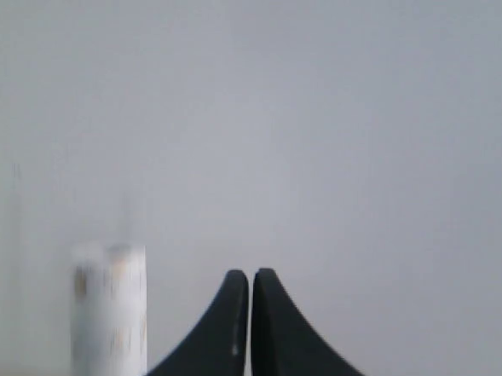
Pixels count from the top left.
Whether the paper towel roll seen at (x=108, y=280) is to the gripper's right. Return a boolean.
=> false
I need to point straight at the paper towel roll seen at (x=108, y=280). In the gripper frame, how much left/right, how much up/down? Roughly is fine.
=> 15 cm left and 17 cm down
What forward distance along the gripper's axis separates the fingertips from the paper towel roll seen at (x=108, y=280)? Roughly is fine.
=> 28 cm
